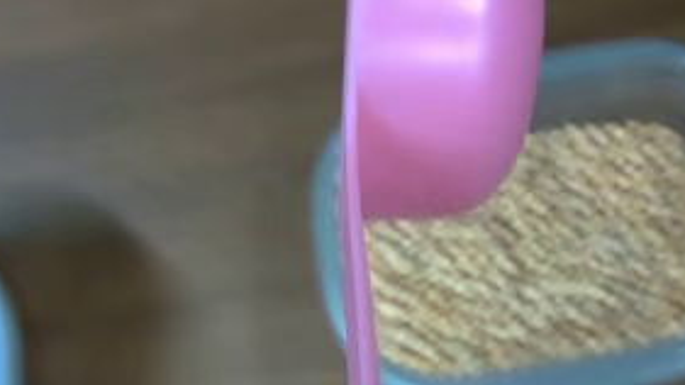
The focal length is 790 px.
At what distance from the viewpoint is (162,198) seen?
387 mm

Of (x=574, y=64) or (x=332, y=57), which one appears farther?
(x=332, y=57)

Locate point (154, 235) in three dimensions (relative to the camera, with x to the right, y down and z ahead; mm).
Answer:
(-88, 21, 381)

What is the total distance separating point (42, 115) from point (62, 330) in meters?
0.114

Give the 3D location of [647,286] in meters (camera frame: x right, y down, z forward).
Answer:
(0.115, 0.035, 0.289)

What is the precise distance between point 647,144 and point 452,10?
22.4cm

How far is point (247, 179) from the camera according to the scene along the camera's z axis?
1.248 ft

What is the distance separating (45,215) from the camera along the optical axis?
39.7cm

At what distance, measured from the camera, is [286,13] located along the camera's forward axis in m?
0.407

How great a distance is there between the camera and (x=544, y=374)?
256 millimetres

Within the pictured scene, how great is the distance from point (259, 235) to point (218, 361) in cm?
6.1

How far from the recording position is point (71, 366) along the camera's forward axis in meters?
0.368

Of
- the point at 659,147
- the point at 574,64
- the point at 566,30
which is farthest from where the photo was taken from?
the point at 566,30

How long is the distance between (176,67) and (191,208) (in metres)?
0.077

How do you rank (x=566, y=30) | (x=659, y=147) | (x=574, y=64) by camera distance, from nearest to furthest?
(x=574, y=64) < (x=659, y=147) < (x=566, y=30)

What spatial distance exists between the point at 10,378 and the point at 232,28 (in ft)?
0.650

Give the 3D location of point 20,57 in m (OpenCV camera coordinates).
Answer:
(-0.169, -0.071, 0.432)

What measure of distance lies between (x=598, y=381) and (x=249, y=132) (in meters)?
0.208

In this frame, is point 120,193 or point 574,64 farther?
point 120,193

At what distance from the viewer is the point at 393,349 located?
0.874 feet

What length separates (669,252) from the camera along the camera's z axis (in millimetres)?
294

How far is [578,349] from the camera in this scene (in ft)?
0.890
